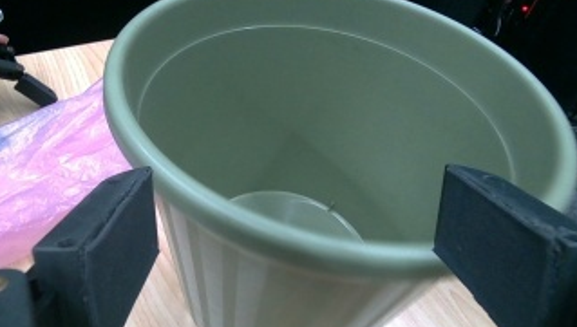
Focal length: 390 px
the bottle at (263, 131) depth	can't see any bottle
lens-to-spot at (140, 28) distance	0.20 m
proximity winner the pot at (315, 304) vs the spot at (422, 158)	the pot at (315, 304)
